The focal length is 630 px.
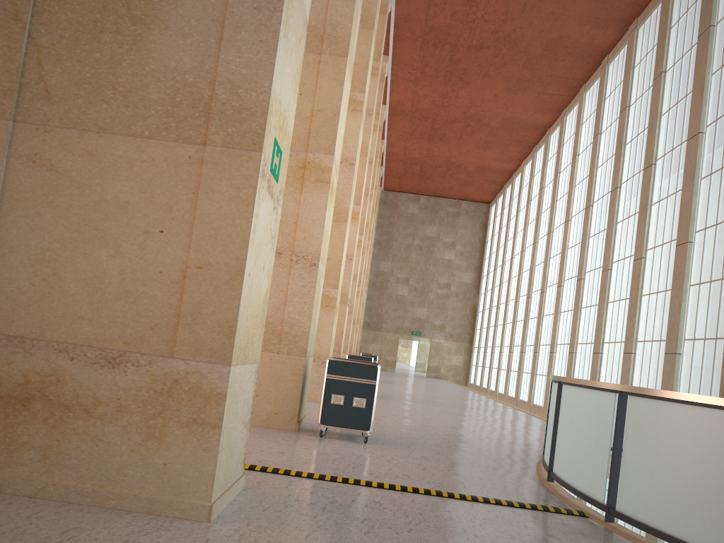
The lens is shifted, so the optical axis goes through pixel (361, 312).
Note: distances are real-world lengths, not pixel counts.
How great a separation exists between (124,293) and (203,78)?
87.6 inches

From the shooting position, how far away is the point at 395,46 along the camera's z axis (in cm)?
3197

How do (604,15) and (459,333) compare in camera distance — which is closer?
(604,15)

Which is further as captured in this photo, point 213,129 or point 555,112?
point 555,112

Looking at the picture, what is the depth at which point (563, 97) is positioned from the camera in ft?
115

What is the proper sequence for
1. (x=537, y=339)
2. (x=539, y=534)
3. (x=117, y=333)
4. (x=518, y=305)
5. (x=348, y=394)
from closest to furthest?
1. (x=117, y=333)
2. (x=539, y=534)
3. (x=348, y=394)
4. (x=537, y=339)
5. (x=518, y=305)

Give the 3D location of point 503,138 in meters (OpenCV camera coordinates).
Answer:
(9.63, -11.90, 42.71)

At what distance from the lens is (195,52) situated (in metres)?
6.12

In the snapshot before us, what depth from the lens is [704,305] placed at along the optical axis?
18.3 metres

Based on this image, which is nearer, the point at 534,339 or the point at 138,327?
the point at 138,327

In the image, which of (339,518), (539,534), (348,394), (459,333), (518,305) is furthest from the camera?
(459,333)

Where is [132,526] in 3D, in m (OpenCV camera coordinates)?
(-1.98, 1.84, 5.39)

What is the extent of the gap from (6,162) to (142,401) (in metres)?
2.69

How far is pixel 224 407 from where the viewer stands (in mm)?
5868

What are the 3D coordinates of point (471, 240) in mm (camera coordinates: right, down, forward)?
(10509, -6973, 60193)

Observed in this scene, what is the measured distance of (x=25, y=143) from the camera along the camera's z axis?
6091 mm

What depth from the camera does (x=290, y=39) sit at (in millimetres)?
6671

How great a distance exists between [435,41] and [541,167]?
13643 millimetres

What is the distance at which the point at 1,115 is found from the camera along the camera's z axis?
20.0 ft

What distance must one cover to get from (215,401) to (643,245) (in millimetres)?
20822

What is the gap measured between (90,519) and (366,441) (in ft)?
22.8

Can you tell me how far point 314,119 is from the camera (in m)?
12.8

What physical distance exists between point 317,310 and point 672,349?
12.4 meters
